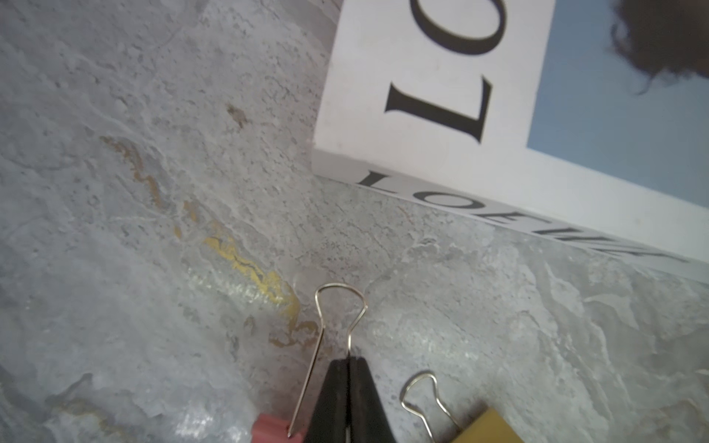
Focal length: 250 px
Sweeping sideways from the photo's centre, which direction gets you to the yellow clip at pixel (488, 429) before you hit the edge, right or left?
right

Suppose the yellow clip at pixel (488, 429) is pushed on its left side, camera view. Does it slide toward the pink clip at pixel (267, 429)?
no

